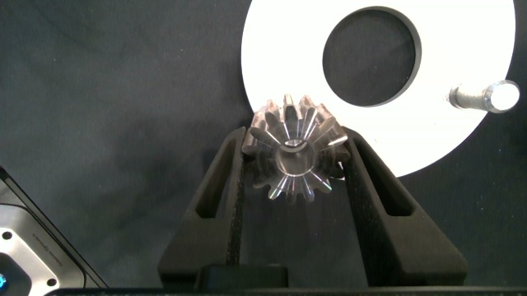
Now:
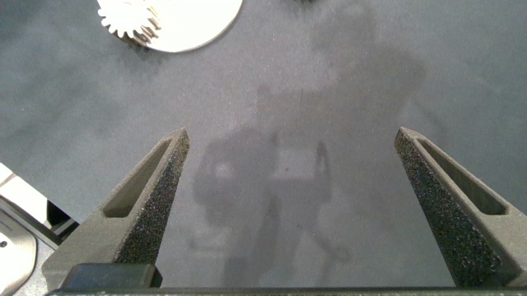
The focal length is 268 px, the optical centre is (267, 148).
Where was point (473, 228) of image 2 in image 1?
on the gripper
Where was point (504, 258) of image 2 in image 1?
on the gripper
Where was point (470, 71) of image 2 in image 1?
out of view
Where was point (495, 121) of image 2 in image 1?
out of view
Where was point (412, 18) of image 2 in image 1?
out of view
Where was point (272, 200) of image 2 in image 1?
out of view
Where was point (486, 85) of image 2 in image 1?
out of view
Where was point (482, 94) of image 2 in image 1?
out of view
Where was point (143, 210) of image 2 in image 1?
on the gripper
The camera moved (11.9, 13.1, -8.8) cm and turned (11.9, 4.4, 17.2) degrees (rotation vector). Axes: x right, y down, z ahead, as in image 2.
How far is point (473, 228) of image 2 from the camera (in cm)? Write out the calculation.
Match in image 1: it moves with the camera, so can't triangulate
Depth: about 7.4 cm
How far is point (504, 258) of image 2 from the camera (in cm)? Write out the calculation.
Match in image 1: it moves with the camera, so can't triangulate
Depth: about 6.5 cm
